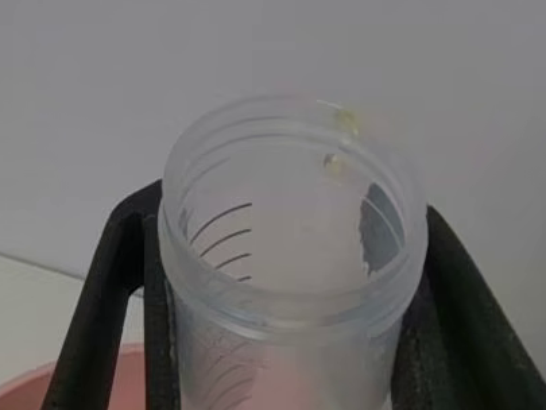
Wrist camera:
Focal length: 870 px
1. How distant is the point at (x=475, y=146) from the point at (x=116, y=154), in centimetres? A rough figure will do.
12 cm
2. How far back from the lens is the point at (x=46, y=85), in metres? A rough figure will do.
0.28 m
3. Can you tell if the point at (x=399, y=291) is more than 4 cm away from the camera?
Yes
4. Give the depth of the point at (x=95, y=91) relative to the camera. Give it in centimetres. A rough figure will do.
27 cm
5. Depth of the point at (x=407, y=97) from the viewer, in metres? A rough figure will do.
0.25 m
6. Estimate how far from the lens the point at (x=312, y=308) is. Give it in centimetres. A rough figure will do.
10 cm
